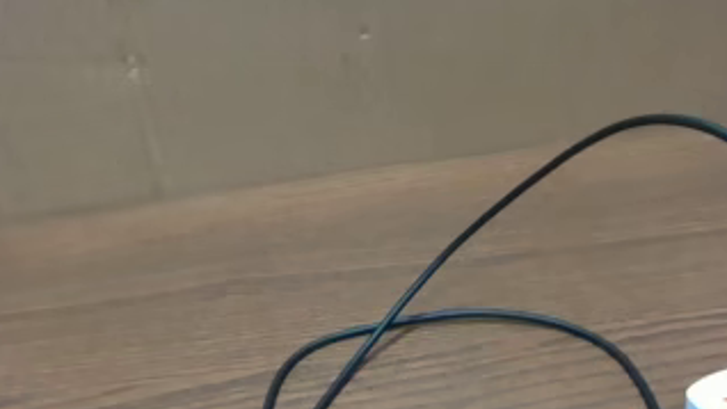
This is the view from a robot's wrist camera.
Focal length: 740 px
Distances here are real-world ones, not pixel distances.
Q: I'm wondering how far the point at 451,346 is from the point at 494,110.
A: 273mm.
Q: Give me the depth of the point at 250,215.
A: 589mm.
Q: Pick the nearer of the point at 485,380 and the point at 165,65.
A: The point at 485,380.
